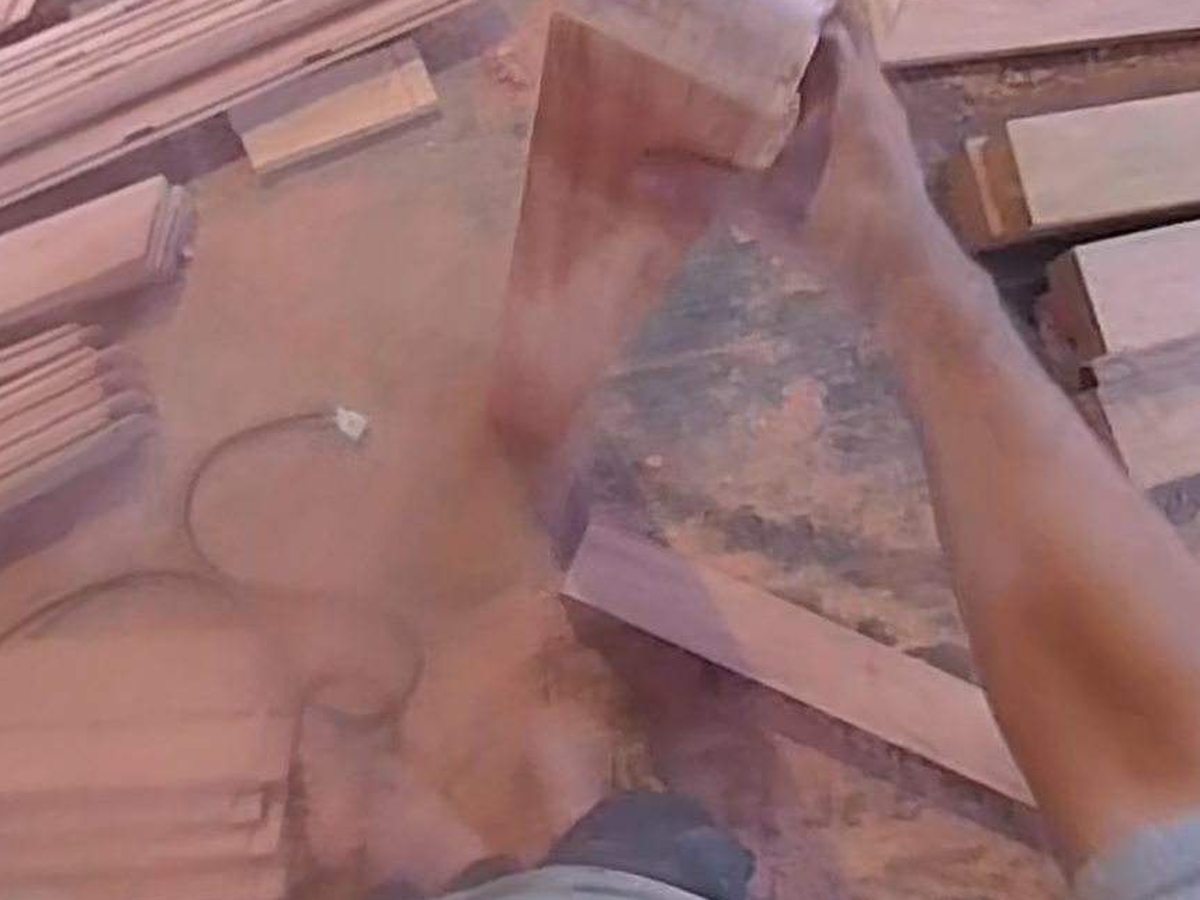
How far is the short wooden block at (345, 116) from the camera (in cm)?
150.3
